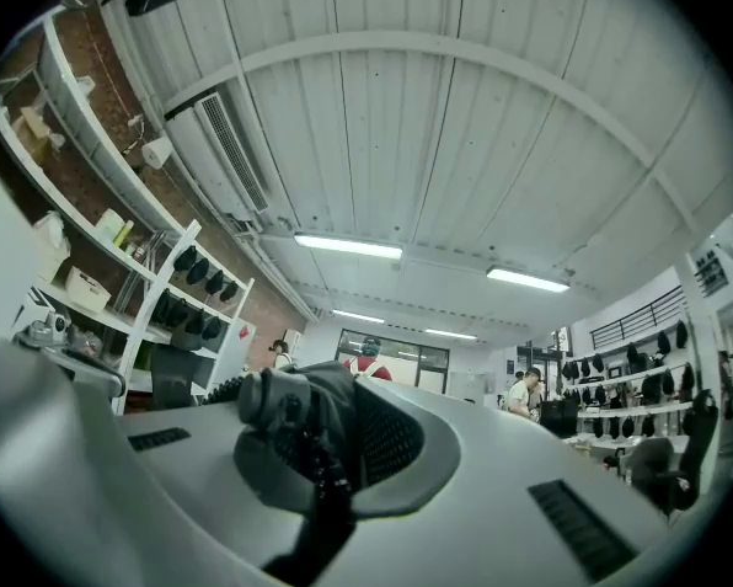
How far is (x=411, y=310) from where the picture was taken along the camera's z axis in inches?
162.36

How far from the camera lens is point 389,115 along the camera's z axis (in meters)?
1.045

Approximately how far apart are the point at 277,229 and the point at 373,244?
1.571 meters

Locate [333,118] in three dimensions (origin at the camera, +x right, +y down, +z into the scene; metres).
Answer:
(-0.244, -1.374, 1.115)

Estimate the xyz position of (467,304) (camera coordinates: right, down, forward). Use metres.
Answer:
(2.019, 0.231, 3.477)

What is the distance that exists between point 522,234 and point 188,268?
10.878ft

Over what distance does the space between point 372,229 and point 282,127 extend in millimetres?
1475

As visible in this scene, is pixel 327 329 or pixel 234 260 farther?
pixel 327 329

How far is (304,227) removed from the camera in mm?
2427

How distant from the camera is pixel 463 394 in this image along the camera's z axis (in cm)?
461.7

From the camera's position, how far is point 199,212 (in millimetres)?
1665

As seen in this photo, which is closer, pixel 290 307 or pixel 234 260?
pixel 234 260

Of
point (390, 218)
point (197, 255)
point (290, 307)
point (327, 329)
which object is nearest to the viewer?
point (197, 255)

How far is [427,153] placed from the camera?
1277 mm

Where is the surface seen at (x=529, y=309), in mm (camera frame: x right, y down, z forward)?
(3253, 346, 3072)

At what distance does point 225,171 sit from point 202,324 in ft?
4.966

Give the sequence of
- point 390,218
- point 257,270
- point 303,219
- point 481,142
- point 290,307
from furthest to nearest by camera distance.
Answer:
point 290,307
point 257,270
point 303,219
point 390,218
point 481,142

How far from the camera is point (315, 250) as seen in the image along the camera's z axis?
292.2cm

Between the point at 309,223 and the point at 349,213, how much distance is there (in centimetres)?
63.9

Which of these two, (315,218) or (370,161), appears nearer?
(370,161)

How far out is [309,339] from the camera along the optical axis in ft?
17.383

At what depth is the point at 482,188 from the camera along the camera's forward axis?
1417 millimetres

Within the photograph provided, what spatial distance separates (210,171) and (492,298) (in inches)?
173.66
